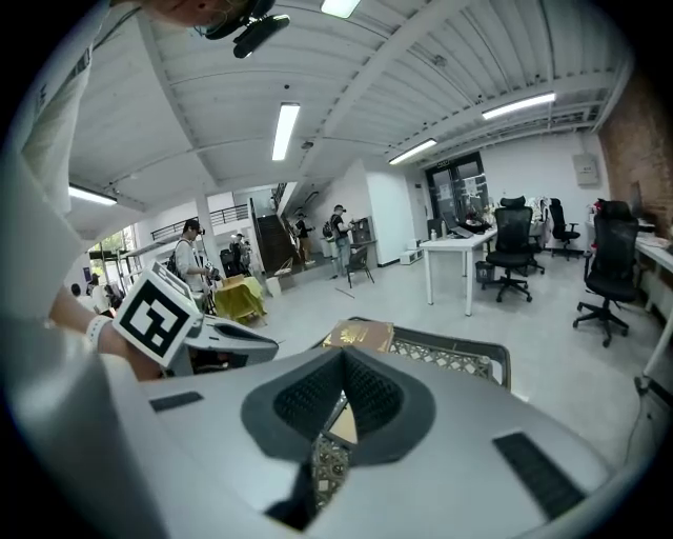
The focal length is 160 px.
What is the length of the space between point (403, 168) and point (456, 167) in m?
1.640

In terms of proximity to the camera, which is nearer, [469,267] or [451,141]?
[469,267]

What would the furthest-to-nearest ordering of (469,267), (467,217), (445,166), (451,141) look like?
1. (445,166)
2. (451,141)
3. (467,217)
4. (469,267)

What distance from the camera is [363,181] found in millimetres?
3594

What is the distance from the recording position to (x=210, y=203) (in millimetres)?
4398

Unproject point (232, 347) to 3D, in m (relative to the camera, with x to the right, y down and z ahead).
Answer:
(-0.116, 0.087, 0.143)

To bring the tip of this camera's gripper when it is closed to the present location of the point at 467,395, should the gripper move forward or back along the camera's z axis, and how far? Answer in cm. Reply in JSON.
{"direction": "back", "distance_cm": 5.9}

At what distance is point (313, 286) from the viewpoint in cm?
353.5

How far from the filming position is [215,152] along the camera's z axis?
1.867 m

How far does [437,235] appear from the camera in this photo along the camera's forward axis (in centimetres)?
180.9

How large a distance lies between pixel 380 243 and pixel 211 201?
5.718 meters

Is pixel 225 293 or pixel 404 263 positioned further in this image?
pixel 404 263

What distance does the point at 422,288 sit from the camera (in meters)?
2.274

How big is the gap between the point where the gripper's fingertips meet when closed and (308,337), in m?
1.834

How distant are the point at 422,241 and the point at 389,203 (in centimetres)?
140.6

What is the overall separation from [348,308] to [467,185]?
15.608 ft

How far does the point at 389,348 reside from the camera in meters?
0.458

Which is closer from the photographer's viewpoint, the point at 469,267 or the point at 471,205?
the point at 469,267

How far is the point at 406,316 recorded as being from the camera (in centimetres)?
171.7

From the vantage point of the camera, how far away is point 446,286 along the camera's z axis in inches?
83.38

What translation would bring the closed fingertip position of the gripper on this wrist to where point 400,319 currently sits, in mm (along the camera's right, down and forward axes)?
(682, 530, 1583)

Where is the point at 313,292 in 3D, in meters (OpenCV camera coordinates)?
(-0.539, 0.495, 3.197)

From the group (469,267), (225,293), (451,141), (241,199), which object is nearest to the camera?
(469,267)

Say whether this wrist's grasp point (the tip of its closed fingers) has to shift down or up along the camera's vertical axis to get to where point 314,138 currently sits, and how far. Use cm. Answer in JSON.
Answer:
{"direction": "up", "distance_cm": 235.1}

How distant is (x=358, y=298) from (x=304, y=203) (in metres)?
4.970

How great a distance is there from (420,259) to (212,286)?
16.272ft

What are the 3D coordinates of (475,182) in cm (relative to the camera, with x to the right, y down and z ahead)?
(372.8, -234.7, 327.9)
